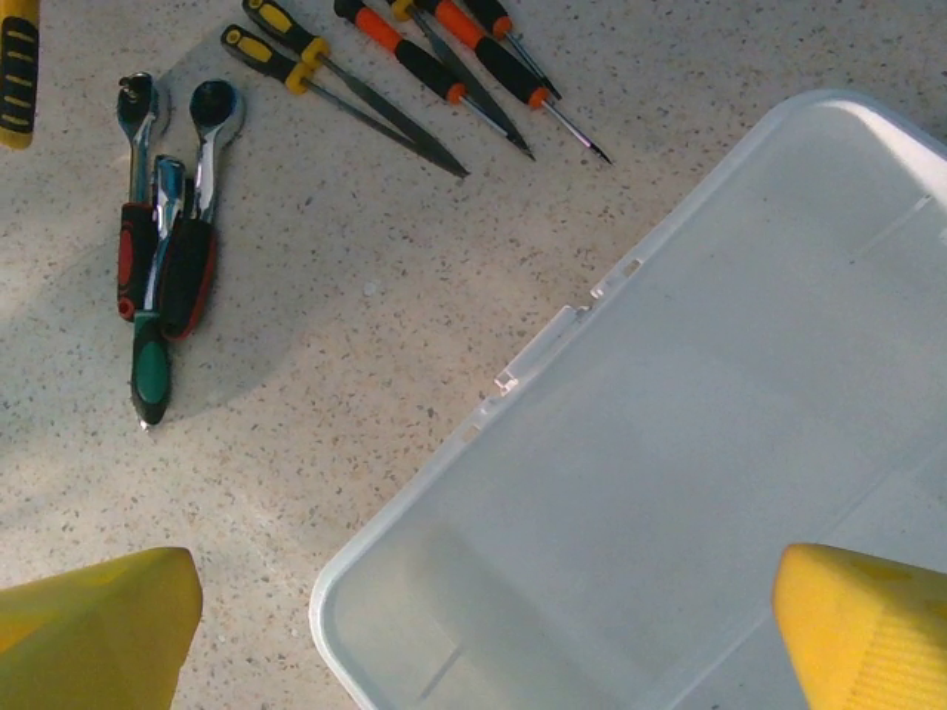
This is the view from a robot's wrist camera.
If you covered the half of the photo that doesn't show the part of the case at (x=696, y=444), which half would stay visible, right or left?
right

If an object sitting exactly at the photo's centre swapped places with the case at (x=696, y=444), which way would that object move, right or left?
right

